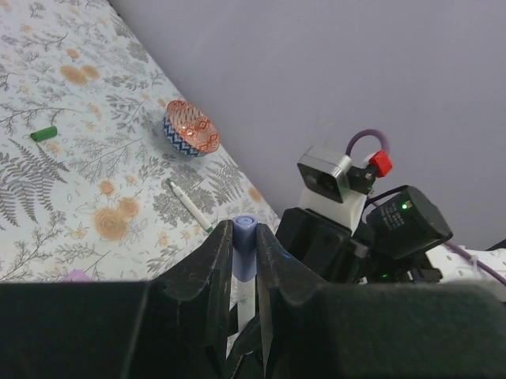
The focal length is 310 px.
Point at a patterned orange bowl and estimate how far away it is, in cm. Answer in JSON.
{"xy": [188, 129], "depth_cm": 61.1}
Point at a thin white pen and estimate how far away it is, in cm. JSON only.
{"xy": [183, 197], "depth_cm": 51.1}
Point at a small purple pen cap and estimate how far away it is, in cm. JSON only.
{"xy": [245, 224], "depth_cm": 14.4}
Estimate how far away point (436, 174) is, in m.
0.620
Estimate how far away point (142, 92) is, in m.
0.599
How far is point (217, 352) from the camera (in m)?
0.073
